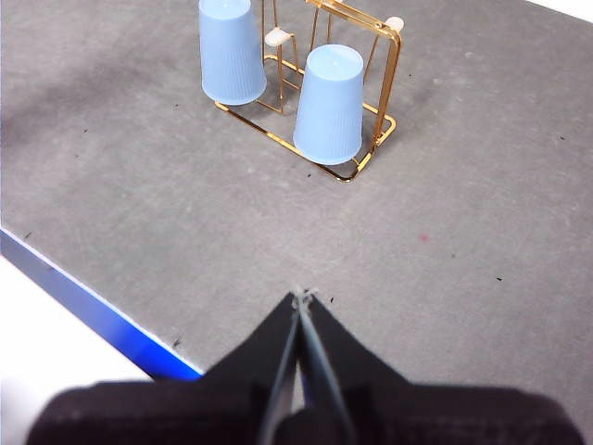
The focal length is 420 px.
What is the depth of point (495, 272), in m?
0.463
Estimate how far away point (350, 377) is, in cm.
8.1
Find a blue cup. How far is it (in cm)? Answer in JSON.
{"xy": [233, 76], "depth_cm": 47.9}
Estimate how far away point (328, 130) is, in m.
0.441
